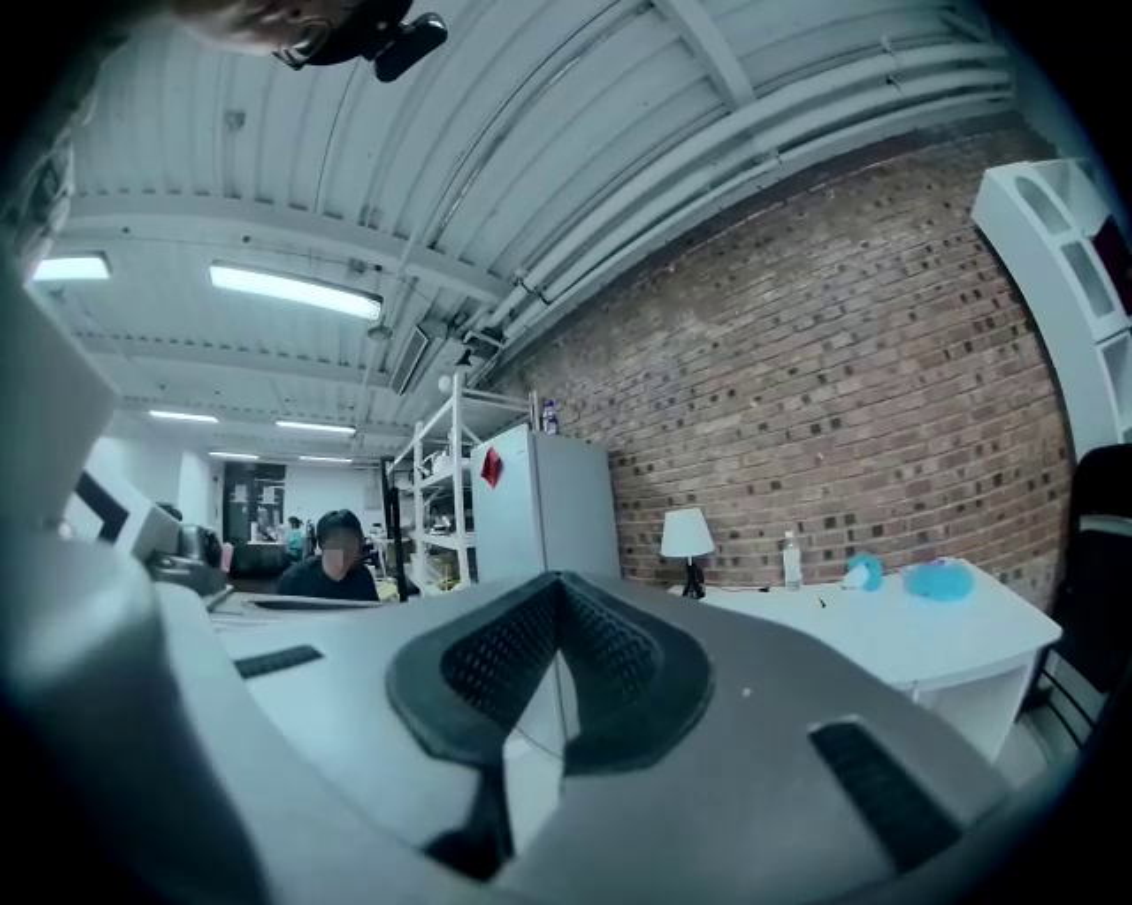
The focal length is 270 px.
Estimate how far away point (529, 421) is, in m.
2.000
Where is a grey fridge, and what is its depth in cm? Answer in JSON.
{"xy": [543, 517], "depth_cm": 102.8}
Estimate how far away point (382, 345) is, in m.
2.386
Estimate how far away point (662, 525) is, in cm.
121.6
